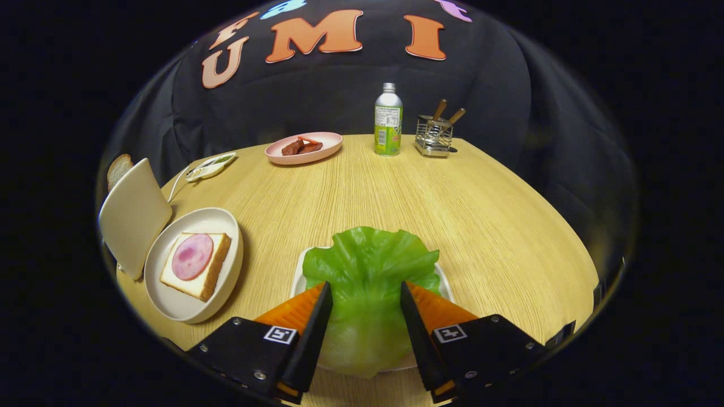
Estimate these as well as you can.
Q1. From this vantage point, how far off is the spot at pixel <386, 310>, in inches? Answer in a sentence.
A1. The depth of the spot at pixel <386, 310> is 5 in.

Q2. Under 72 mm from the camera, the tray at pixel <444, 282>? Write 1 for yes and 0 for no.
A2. 0

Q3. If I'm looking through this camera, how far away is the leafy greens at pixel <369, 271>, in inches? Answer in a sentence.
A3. The estimated depth of the leafy greens at pixel <369, 271> from the camera is 6 in.

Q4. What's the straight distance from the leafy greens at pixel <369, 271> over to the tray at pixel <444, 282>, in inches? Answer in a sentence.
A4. The leafy greens at pixel <369, 271> and the tray at pixel <444, 282> are 3 in apart.

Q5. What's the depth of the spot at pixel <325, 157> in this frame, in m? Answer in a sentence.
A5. The spot at pixel <325, 157> appears at a camera distance of 0.41 m.

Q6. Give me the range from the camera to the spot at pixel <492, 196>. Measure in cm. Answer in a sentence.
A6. The distance between the lens and the spot at pixel <492, 196> is 28 cm.

